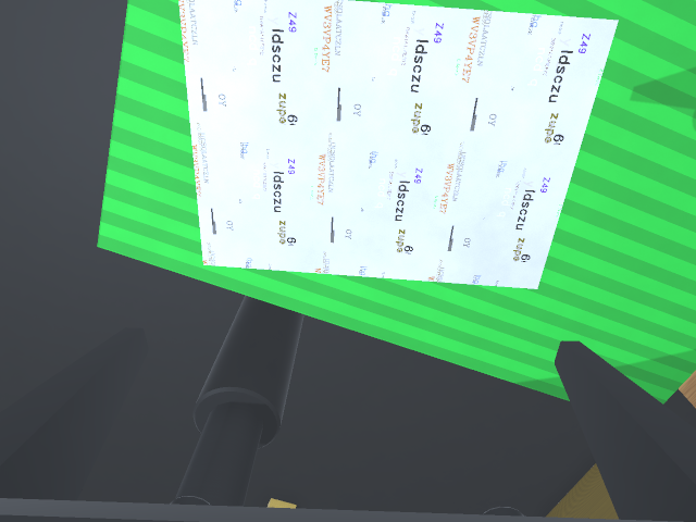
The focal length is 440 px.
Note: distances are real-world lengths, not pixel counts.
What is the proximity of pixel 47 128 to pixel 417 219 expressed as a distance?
1.073 m

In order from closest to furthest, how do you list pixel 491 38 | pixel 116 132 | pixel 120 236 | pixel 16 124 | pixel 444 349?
pixel 491 38 → pixel 116 132 → pixel 120 236 → pixel 444 349 → pixel 16 124

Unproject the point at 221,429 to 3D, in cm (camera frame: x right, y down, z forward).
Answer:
(-11.6, 15.4, 40.5)

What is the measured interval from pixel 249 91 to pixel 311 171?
0.240 ft

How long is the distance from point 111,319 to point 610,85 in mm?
1354

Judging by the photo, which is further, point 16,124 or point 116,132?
point 16,124

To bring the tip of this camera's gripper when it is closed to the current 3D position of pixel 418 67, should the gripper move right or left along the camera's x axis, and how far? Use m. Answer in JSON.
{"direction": "right", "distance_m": 0.049}

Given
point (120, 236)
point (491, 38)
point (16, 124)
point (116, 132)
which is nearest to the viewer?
point (491, 38)

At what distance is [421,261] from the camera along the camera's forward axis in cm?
38.2

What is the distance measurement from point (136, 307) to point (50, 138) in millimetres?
490

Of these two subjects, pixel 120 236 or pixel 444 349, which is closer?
pixel 120 236

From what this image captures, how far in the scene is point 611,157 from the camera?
1.107 feet

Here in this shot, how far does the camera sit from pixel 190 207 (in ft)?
1.202

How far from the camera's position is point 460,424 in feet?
4.741

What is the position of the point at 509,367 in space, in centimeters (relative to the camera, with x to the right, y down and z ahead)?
(15.8, 10.4, 43.2)

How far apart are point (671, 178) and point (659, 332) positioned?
149 mm

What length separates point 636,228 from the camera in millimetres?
363

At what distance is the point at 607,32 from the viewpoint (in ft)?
0.983

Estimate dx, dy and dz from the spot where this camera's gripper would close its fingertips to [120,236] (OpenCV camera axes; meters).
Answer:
(-0.197, -0.042, 0.273)

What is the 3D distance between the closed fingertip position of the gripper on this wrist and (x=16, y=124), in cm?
127.6

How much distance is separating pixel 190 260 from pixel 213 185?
75mm

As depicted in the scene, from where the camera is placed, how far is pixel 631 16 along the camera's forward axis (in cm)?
29.5

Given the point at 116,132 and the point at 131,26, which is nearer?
the point at 131,26

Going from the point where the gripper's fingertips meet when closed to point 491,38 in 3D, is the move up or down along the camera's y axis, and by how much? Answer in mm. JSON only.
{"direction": "up", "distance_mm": 174}

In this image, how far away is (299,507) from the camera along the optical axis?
1662mm

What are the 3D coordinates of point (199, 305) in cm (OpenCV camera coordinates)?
(-42.6, 12.6, 126.5)

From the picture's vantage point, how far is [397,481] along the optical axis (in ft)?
5.181
